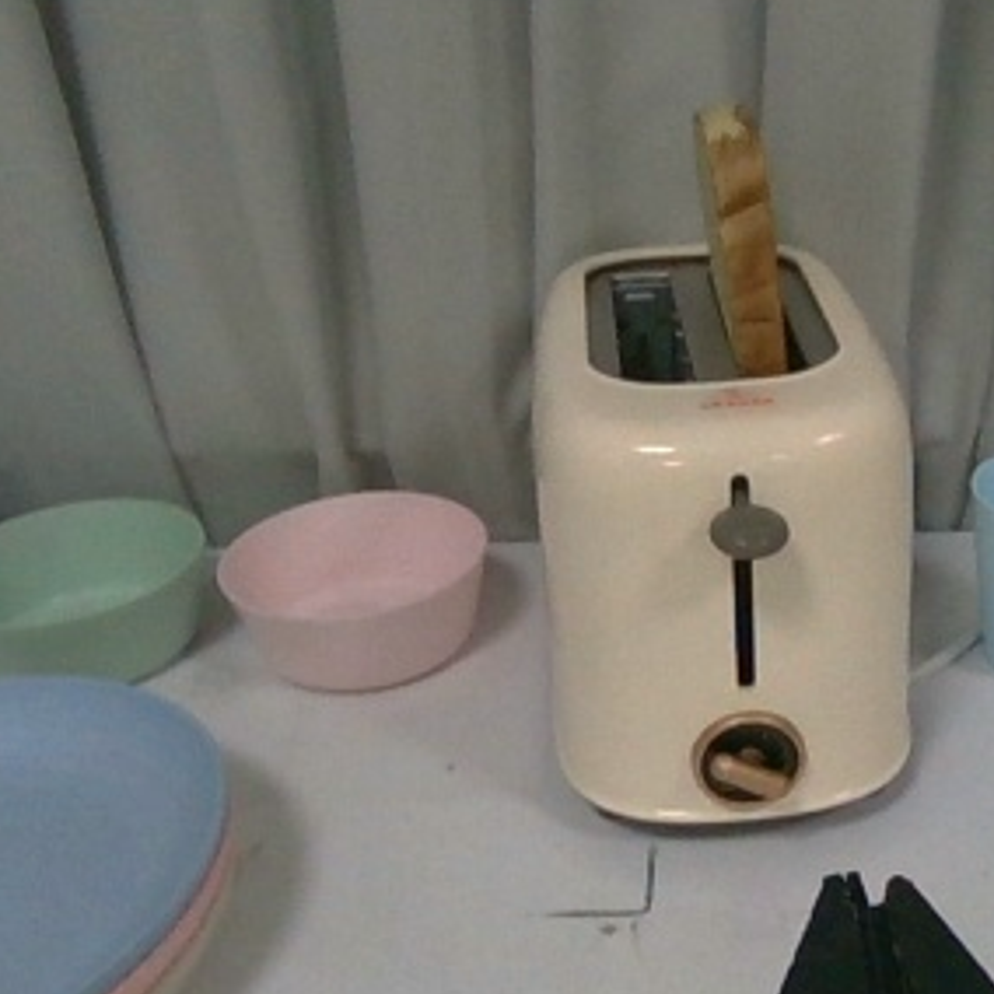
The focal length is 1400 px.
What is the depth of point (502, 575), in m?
0.68
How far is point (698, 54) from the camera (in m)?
0.56
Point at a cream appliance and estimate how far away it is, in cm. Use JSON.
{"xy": [722, 505], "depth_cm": 43.8}
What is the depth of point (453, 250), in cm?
60.1
